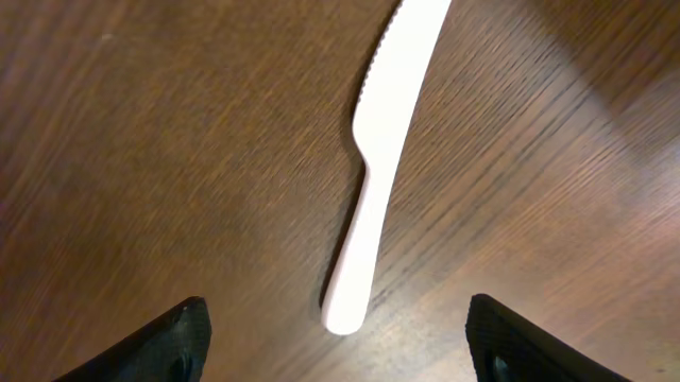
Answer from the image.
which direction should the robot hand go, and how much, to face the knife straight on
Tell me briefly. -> 0.022 meters to the right and 0.055 meters up, roughly.
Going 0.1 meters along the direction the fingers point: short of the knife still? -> no
